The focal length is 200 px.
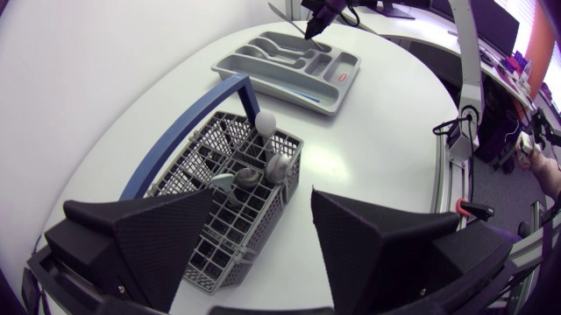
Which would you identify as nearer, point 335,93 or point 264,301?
point 264,301

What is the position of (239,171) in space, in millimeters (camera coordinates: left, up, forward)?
(35, -30, 211)

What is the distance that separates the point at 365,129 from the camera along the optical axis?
40.7cm

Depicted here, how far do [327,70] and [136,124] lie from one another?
565 millimetres

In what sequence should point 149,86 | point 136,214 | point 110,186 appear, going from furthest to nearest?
1. point 149,86
2. point 110,186
3. point 136,214

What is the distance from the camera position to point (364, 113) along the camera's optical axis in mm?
436

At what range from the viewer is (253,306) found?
22.5 cm

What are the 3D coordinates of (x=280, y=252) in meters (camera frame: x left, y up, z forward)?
(-0.012, -0.172, 0.278)

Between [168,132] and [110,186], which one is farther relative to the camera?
[110,186]

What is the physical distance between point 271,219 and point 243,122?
144 millimetres

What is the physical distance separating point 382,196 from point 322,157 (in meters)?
0.14

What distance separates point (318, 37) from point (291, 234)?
0.72 meters

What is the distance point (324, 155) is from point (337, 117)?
10.9 centimetres

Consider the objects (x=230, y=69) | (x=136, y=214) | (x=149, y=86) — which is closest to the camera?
(x=136, y=214)

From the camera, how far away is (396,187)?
1.041 ft

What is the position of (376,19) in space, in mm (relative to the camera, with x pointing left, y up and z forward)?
(-602, 713, 870)

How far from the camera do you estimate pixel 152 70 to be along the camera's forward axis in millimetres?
600

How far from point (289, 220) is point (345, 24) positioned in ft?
3.93

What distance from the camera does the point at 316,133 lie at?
1.350ft

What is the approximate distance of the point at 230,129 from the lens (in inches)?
11.49

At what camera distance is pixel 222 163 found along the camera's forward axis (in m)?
0.25

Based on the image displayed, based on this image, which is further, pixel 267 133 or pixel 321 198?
pixel 267 133

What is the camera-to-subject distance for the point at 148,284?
0.04 m
